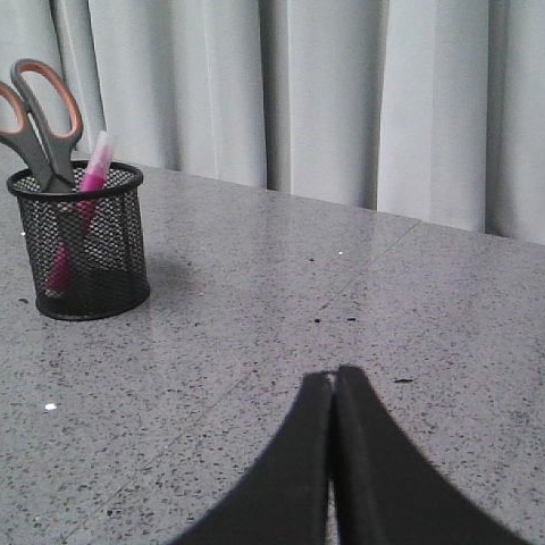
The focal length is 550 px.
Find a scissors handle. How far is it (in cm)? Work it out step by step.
Location: (57, 144)
Edges: (37, 125), (77, 107)
Size in pixels = sqrt((77 - 37)**2 + (125 - 107)**2) = 44 px
True size ~ 3.3 cm
Depth = focal length * true size / size in pixels = 550 * 3.3 / 44 = 41.2 cm
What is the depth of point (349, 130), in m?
0.661
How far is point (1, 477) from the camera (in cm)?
26.8
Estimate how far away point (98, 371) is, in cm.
34.9
